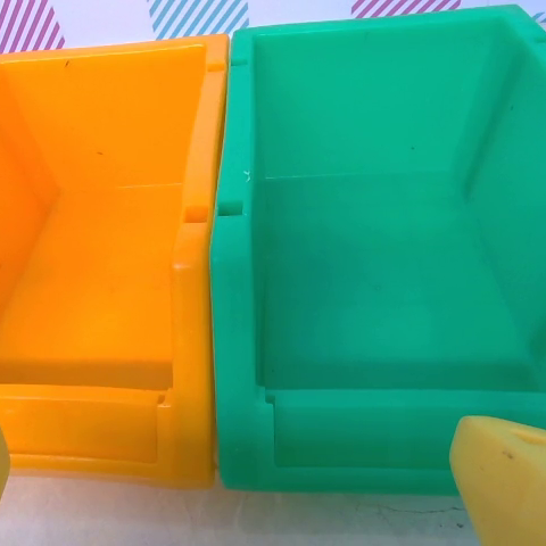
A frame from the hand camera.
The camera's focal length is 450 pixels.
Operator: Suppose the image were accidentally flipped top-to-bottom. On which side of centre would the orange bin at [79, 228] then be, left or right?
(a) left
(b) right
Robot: a
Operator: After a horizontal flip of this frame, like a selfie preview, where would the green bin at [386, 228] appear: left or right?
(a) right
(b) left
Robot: b
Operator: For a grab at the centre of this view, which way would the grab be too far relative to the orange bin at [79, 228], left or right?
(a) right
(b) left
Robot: a
